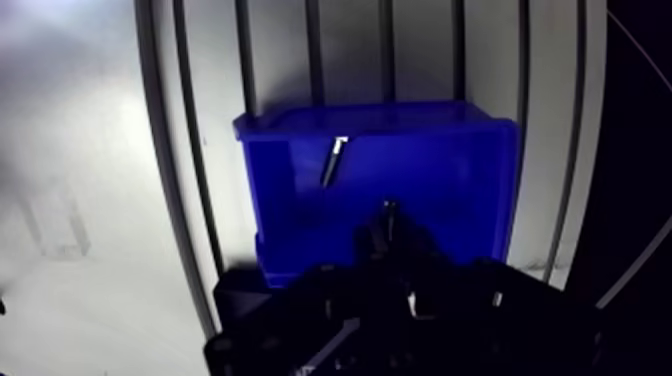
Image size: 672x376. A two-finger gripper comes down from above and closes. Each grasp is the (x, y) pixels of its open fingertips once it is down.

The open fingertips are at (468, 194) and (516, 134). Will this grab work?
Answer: No

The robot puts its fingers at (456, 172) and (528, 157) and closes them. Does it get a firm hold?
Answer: Yes

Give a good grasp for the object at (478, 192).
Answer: [[368, 98], [370, 143]]

